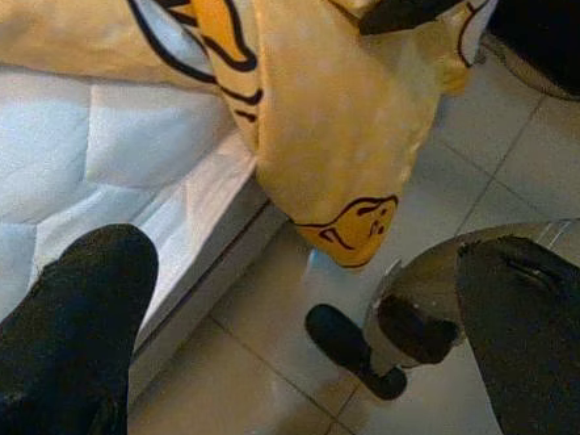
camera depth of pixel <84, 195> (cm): 29.3
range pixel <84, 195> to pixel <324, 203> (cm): 21.2
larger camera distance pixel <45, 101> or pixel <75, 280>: pixel <45, 101>
